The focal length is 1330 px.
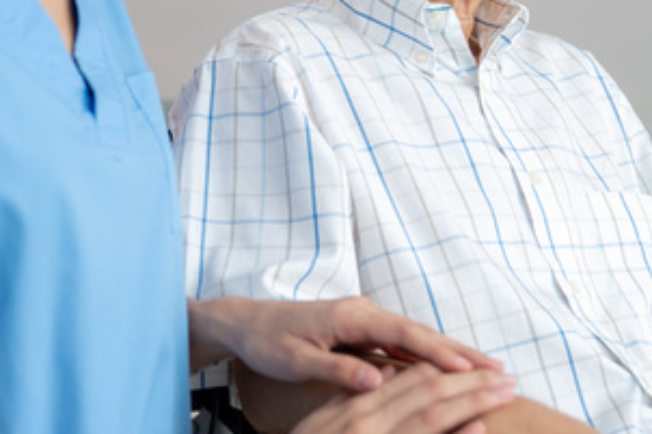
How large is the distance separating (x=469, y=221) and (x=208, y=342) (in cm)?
36

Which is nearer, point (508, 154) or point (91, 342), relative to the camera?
point (91, 342)

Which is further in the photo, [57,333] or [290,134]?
[290,134]

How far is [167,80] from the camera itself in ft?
9.80

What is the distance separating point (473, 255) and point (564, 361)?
0.42 feet

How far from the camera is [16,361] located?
2.53 ft

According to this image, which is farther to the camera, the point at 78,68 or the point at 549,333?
the point at 549,333

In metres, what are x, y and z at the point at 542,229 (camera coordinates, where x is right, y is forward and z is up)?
(0.22, 1.36, -0.01)

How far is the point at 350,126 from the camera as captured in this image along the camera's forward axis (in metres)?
1.33

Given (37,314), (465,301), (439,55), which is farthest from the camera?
(439,55)

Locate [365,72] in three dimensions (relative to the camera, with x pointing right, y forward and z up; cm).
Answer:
(4, 140, 15)

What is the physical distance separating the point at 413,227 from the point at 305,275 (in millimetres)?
139

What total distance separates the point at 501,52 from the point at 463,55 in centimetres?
7

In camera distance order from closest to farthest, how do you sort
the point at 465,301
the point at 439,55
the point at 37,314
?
the point at 37,314, the point at 465,301, the point at 439,55

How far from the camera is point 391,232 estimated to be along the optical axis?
1249mm

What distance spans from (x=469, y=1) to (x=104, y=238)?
2.94 ft

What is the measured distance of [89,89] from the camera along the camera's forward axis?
0.85m

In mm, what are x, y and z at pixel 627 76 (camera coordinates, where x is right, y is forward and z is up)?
(570, 2515, 266)

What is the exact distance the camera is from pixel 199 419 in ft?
3.98

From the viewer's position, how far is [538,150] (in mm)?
1436

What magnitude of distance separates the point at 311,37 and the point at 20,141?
68 cm

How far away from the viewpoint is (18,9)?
82 centimetres

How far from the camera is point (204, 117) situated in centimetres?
131
